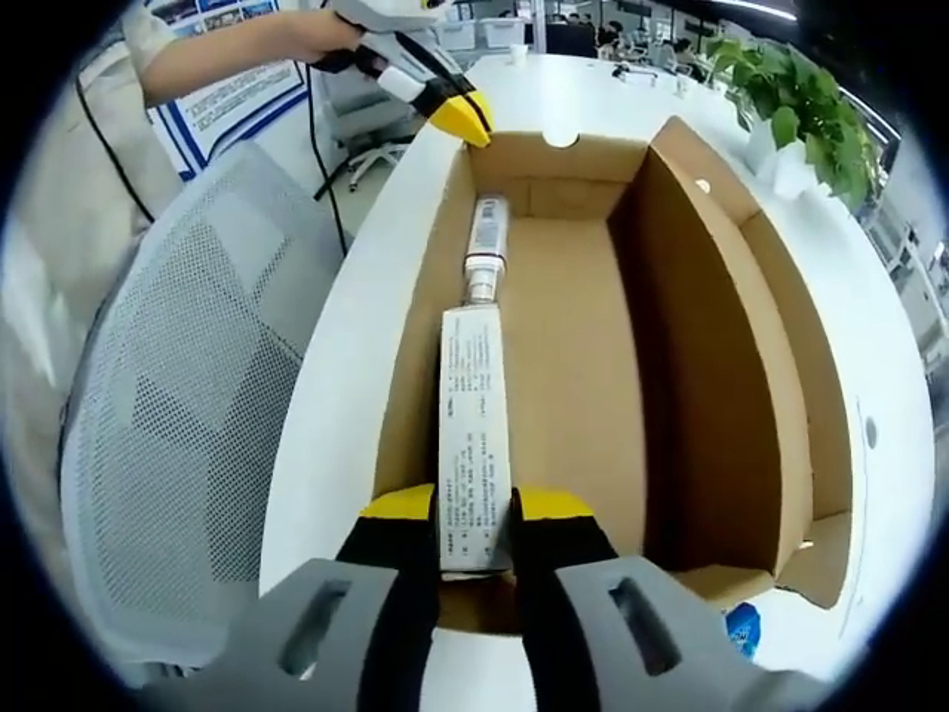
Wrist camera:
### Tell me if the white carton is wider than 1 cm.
yes

